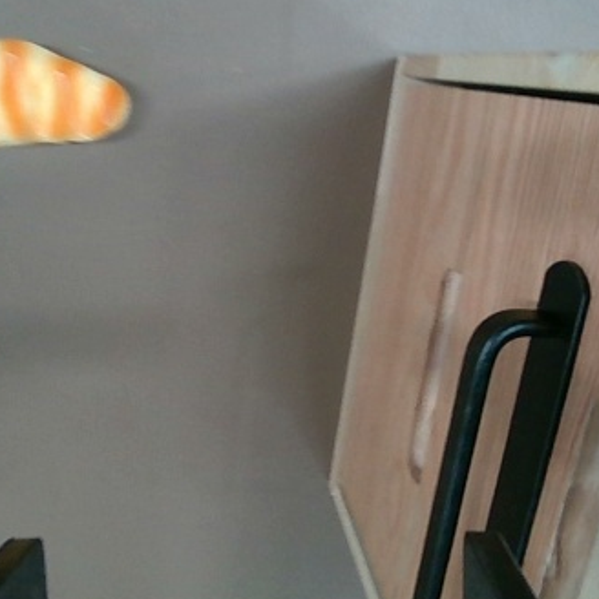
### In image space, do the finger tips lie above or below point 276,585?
Above.

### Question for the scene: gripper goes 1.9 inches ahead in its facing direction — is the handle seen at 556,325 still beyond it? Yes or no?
Yes.

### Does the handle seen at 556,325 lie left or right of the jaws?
Right.

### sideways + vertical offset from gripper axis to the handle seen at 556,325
4.2 inches right and 0.8 inches up.

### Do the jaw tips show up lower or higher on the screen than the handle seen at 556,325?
Lower.

